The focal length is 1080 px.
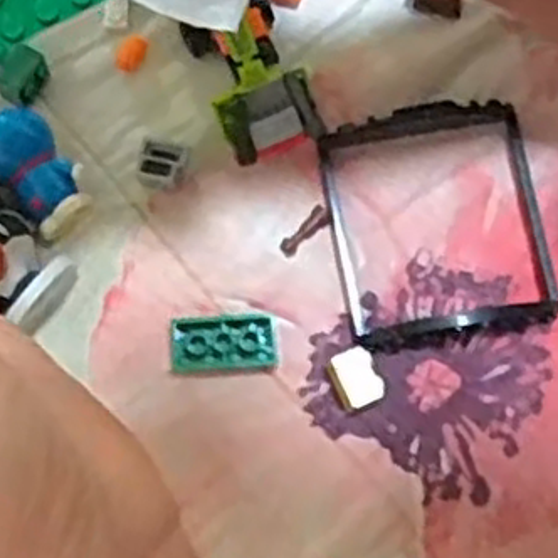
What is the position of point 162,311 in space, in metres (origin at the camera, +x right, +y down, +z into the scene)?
(-0.037, 0.010, 0.339)

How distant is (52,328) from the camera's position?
34.2 cm

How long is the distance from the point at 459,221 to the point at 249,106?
0.251 ft

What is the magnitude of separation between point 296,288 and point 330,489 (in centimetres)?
6.2

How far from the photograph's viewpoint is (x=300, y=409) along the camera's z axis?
0.336 m

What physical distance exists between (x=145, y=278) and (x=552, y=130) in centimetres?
13.9

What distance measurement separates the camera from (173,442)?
334 mm

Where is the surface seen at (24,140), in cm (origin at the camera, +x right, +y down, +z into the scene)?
(-8.0, -4.4, 33.4)

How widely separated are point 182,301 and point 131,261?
21 millimetres

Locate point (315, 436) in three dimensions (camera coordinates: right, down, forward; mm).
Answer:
(11, 48, 335)

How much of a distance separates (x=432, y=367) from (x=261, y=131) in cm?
9.0

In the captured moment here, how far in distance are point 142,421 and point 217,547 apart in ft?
0.143

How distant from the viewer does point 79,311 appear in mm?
341

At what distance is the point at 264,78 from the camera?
13.13 inches

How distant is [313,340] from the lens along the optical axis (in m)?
0.339

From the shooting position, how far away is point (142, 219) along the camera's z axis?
1.130 feet

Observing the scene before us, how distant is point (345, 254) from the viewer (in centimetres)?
34.3

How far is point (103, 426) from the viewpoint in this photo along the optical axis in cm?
19.2
